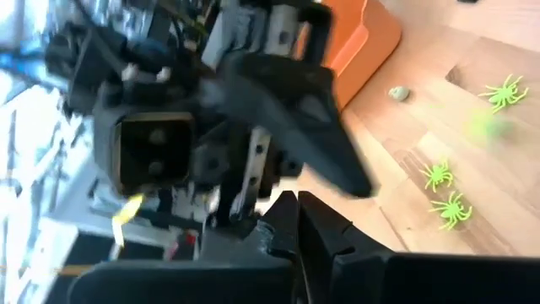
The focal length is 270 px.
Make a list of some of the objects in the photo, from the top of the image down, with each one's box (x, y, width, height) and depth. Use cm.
orange plastic bin: [323, 0, 79, 109]; 44.3 cm
green plastic spider: [478, 74, 51, 39]; 22.4 cm
green plastic spider: [420, 160, 33, 33]; 25.3 cm
green plastic spider: [429, 191, 43, 40]; 23.1 cm

